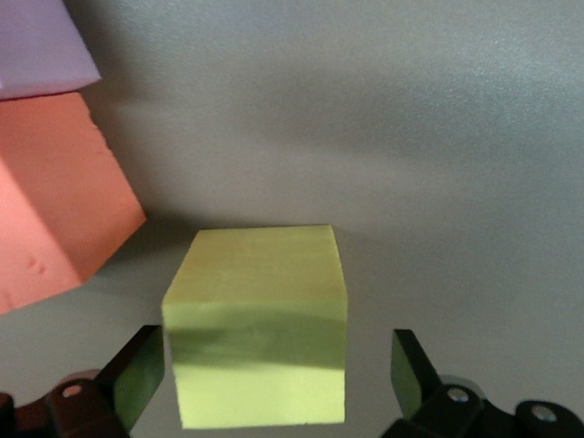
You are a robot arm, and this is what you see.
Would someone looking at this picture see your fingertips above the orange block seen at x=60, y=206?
No.
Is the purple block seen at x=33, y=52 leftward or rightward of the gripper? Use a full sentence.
In the photo, the purple block seen at x=33, y=52 is found to the left of the gripper.
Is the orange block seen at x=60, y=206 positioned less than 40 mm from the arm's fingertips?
no
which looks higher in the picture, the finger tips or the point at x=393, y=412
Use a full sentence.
In the picture, the finger tips appear higher than the point at x=393, y=412.
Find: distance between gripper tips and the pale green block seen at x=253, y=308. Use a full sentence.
The distance separating the pale green block seen at x=253, y=308 from the fingertips is 4 cm.
